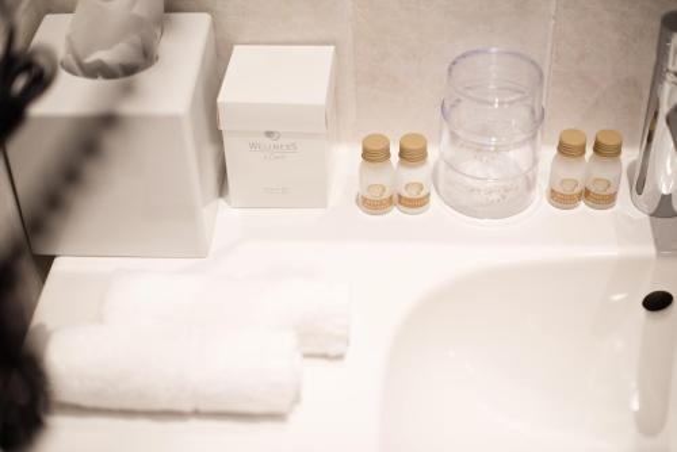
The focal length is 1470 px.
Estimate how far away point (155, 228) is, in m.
1.191
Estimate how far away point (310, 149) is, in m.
1.205
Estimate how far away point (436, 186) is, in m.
1.272
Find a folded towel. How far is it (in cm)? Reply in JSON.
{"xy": [173, 368], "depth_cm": 106.4}
